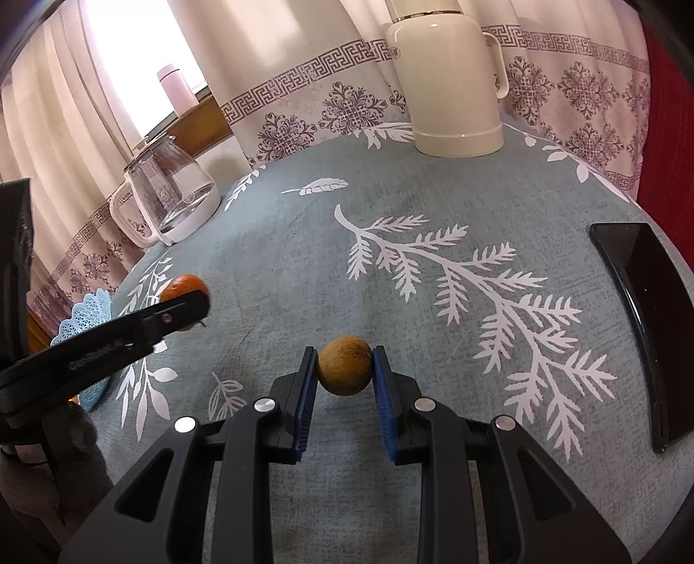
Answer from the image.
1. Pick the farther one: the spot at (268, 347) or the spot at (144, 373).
The spot at (144, 373) is further.
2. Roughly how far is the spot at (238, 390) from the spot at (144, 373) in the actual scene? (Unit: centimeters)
Somewhere around 14.4 centimeters.
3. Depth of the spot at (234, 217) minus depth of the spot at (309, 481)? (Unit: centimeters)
25.8 centimeters farther.
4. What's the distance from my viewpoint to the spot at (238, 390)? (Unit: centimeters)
Estimated at 16.1 centimeters.
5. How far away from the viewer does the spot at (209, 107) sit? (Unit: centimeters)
That's 46.3 centimeters.
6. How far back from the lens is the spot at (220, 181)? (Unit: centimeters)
Roughly 61.6 centimeters from the viewpoint.
